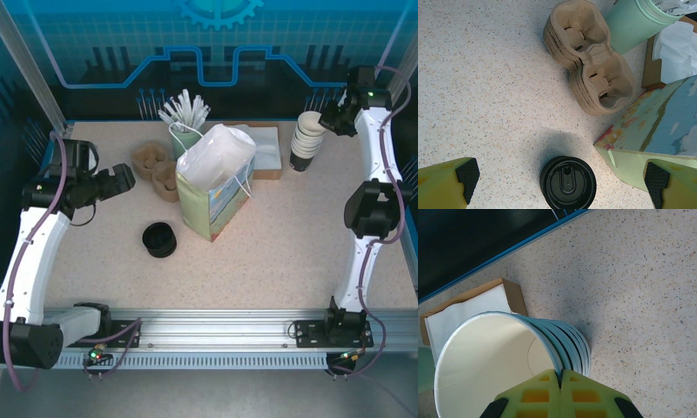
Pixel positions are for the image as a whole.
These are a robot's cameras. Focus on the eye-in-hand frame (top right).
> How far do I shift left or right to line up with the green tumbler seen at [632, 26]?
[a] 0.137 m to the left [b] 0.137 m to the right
[b] 0.137 m to the right
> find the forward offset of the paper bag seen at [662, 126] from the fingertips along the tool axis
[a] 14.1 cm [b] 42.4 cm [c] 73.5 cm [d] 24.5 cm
[a] 14.1 cm
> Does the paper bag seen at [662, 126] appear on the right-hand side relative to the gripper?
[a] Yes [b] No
[a] Yes
